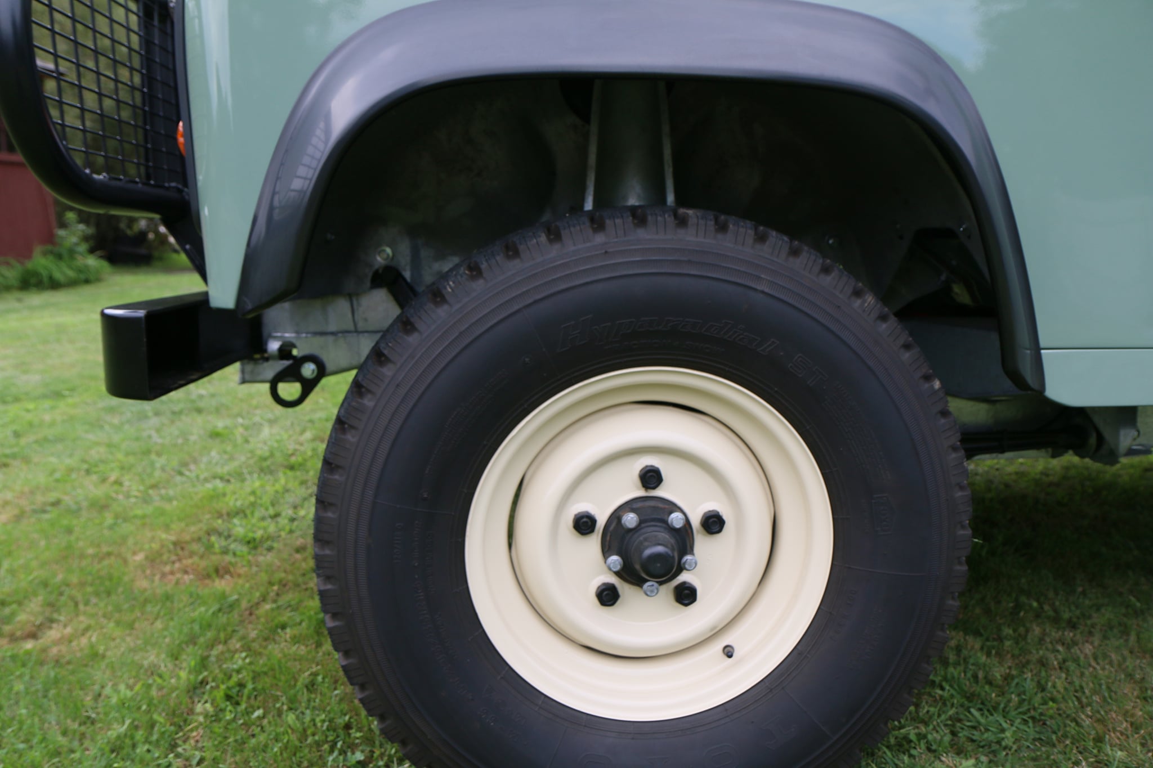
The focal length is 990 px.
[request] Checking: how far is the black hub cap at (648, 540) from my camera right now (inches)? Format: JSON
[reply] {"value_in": 45.6}
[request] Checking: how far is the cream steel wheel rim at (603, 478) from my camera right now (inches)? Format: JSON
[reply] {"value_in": 47.2}
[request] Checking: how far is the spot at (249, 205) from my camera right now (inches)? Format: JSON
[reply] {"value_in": 43.5}
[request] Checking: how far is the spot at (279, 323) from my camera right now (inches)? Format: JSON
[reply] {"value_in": 56.0}
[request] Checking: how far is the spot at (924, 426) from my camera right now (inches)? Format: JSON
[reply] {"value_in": 44.9}
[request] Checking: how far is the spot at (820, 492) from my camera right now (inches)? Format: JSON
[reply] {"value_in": 46.3}
